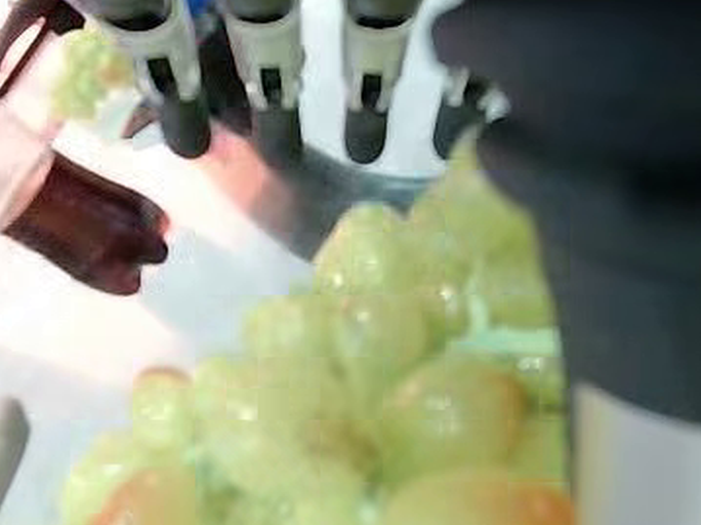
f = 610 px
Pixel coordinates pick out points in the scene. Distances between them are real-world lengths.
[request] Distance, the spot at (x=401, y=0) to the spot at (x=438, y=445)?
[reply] Best guess: 8.3 centimeters.
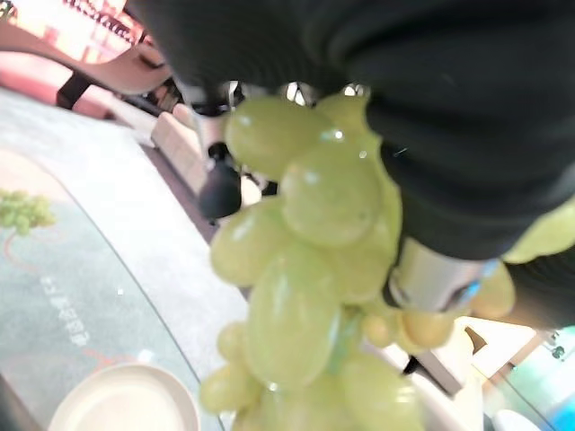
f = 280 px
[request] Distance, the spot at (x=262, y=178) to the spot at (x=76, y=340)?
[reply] Best guess: 52.2 centimeters.
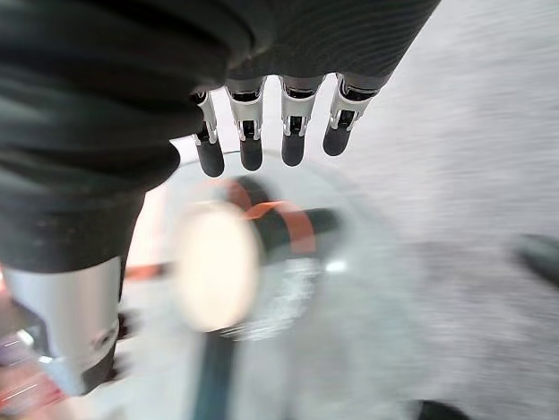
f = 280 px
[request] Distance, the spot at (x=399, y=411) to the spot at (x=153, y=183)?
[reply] Best guess: 77.1 centimeters.
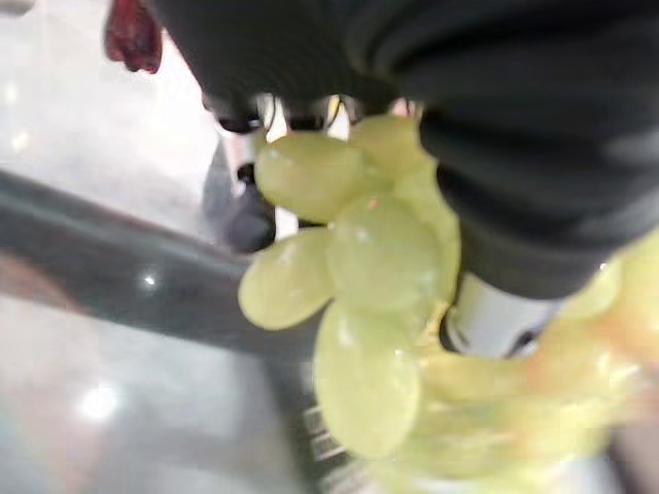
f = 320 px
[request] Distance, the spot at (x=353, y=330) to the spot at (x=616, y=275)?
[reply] Best guess: 8.8 centimeters.
